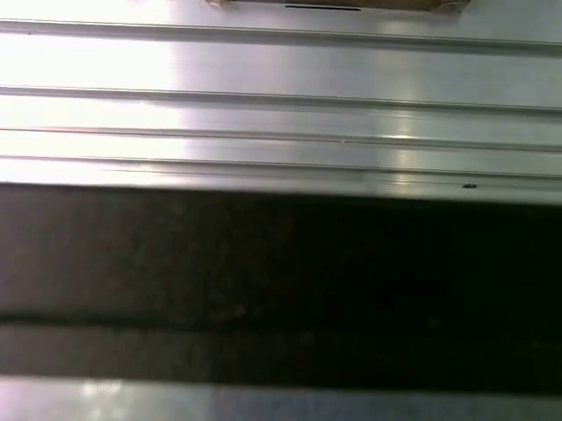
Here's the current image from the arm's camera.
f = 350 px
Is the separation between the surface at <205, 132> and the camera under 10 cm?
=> No
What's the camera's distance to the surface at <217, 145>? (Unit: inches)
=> Roughly 8 in
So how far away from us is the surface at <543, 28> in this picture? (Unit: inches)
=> Roughly 8 in
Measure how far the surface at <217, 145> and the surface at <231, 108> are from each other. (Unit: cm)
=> Roughly 2 cm
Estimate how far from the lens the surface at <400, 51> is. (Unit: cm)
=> Roughly 20 cm
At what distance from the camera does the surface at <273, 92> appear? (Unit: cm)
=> Roughly 20 cm
